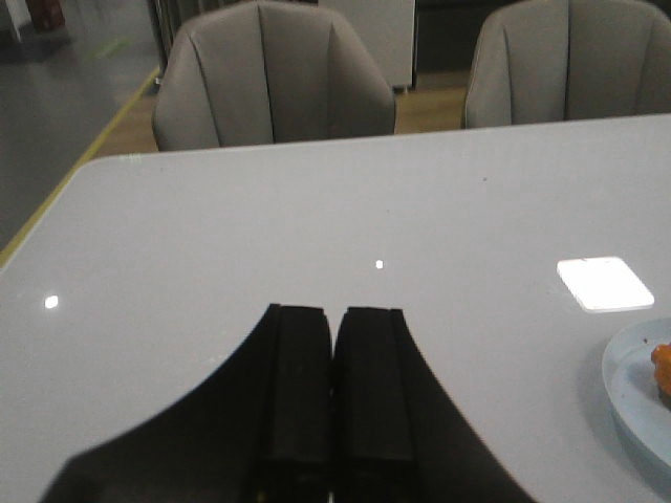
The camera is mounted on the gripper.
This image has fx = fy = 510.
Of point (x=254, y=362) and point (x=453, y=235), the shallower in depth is point (x=254, y=362).
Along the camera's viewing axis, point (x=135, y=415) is 417 millimeters out.
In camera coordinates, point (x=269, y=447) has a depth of 73 millimeters.
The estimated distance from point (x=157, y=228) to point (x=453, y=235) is 374 millimeters.
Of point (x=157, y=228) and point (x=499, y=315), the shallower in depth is point (x=499, y=315).
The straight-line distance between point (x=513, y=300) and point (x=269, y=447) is 484 millimeters.
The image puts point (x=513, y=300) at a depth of 518 millimeters.
